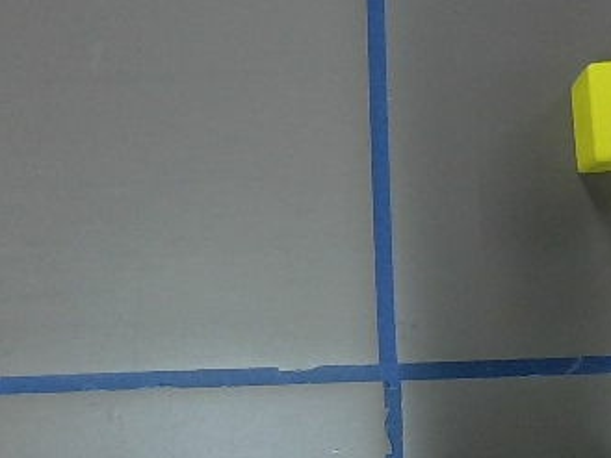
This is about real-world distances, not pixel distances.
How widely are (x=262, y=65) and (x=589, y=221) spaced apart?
20.2cm

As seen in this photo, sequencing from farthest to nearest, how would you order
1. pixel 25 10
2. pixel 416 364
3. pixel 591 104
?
pixel 25 10, pixel 416 364, pixel 591 104

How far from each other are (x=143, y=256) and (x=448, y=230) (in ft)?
0.565

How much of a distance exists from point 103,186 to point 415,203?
0.577ft

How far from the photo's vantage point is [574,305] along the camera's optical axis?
47.0 centimetres

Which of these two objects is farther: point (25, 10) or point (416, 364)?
point (25, 10)

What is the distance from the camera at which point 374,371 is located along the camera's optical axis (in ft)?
1.574

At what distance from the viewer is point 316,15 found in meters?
0.495

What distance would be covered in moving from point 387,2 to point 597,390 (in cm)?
24.7

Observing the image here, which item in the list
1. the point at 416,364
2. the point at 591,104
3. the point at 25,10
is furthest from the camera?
the point at 25,10

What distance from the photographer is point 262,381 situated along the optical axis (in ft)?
1.596

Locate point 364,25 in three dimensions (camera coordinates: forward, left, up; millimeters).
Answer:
(492, -34, 113)

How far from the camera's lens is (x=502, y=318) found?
0.474 metres

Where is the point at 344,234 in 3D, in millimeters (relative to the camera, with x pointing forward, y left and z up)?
(486, -22, -3)

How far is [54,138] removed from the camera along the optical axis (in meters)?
0.507

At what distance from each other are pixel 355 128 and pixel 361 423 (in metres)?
0.166

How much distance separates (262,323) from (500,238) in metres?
0.142

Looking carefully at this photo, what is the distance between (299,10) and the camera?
1.628 feet

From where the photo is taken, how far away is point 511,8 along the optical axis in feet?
1.586

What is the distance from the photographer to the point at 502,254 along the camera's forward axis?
476 millimetres

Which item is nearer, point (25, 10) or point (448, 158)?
point (448, 158)

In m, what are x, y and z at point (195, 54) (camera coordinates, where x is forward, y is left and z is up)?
(0.501, 0.060, 0.097)
